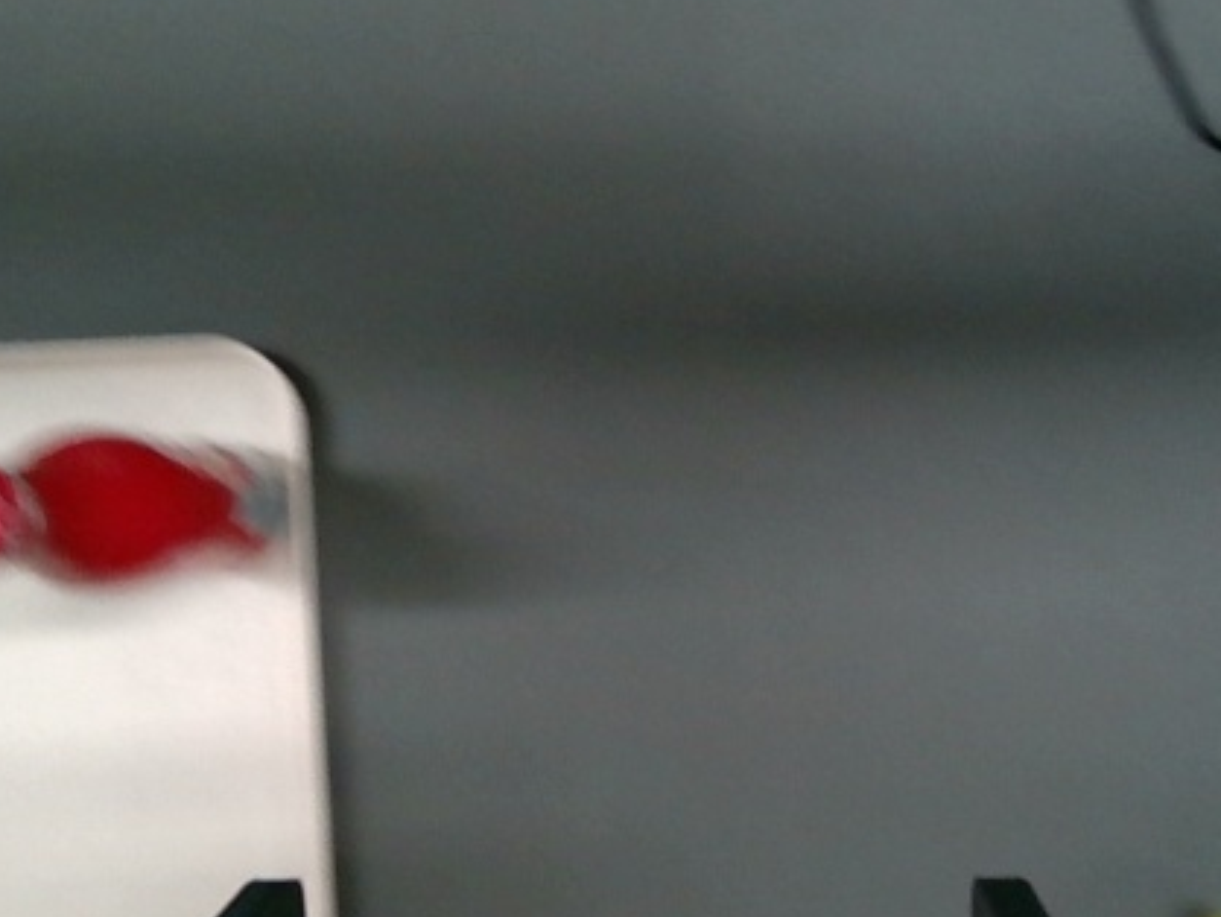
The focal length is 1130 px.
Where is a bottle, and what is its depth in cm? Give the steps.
Position in the image: (103, 506)
Endpoints: (81, 433), (81, 579)
Apparent size = 579 - 433 = 146 px
Physical size ≈ 4.5 cm
Distance = focal length * physical size / apparent size = 1130 * 4.5 / 146 = 34.8 cm
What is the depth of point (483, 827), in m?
0.464
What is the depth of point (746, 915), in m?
0.471
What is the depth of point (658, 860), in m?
0.469
